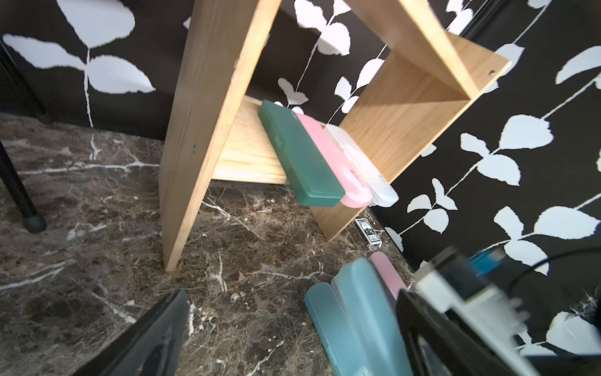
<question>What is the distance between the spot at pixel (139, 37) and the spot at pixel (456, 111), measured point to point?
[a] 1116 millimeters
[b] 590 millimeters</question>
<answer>b</answer>
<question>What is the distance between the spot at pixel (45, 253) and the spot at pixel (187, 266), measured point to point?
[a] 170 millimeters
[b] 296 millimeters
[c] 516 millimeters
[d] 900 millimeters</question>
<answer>a</answer>
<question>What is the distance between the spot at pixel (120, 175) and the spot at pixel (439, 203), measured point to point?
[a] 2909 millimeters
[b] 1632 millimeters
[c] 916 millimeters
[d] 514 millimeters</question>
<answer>c</answer>
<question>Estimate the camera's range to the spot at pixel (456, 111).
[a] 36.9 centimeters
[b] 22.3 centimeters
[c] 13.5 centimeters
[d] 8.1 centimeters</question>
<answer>a</answer>
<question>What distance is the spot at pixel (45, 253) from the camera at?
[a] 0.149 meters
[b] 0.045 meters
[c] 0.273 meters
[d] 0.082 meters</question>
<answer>c</answer>
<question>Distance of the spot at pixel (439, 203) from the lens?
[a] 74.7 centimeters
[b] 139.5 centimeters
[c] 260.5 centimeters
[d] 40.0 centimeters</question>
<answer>a</answer>
